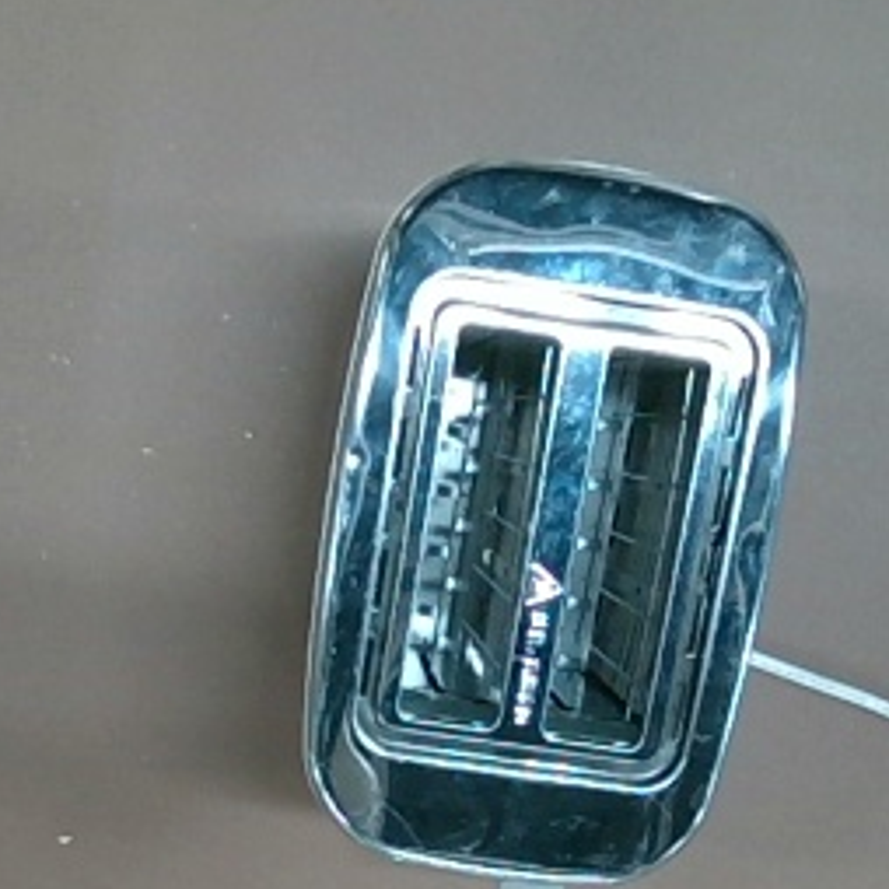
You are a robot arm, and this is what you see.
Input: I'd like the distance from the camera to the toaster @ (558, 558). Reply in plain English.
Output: The z-distance from the camera to the toaster @ (558, 558) is 18.1 inches.
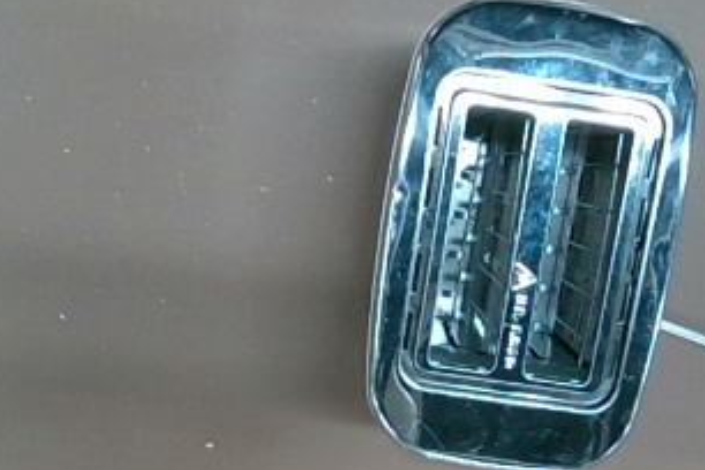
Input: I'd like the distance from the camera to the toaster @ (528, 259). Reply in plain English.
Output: The z-distance from the camera to the toaster @ (528, 259) is 18.1 inches.
